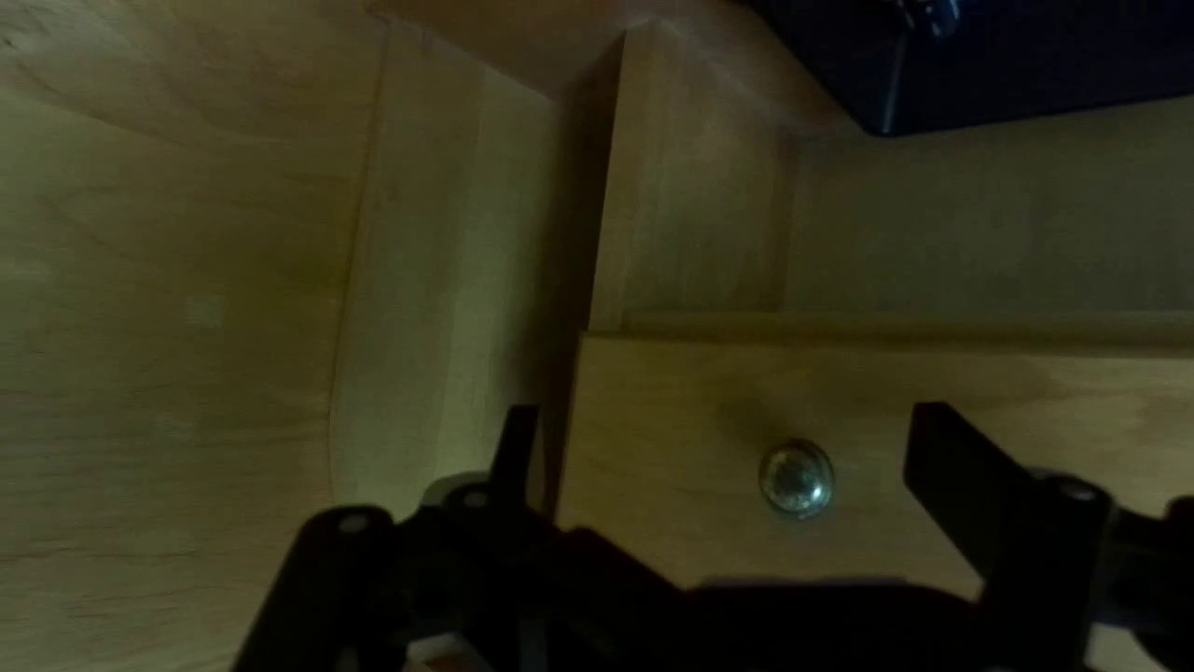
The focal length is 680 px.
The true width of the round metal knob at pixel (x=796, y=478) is 20 millimeters.
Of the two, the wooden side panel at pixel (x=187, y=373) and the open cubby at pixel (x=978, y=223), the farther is the open cubby.
